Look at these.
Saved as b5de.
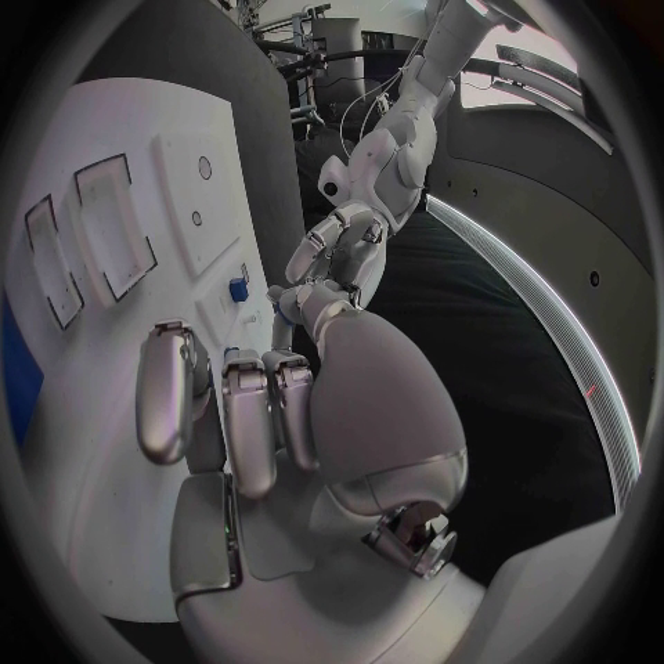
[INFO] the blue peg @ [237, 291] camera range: 21 centimeters
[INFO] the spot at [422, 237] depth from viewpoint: 173 centimeters
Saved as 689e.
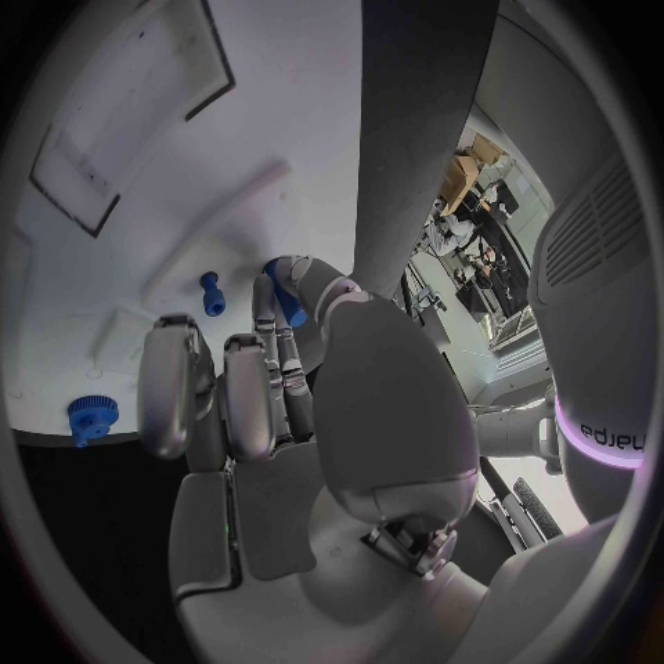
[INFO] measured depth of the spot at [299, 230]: 12 centimeters
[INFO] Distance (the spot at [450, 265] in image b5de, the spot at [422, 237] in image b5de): 52 centimeters
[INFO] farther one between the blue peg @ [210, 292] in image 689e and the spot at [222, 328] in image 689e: the spot at [222, 328] in image 689e
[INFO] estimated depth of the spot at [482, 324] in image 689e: 277 centimeters
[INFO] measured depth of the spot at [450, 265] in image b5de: 135 centimeters
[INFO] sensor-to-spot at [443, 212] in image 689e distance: 184 centimeters
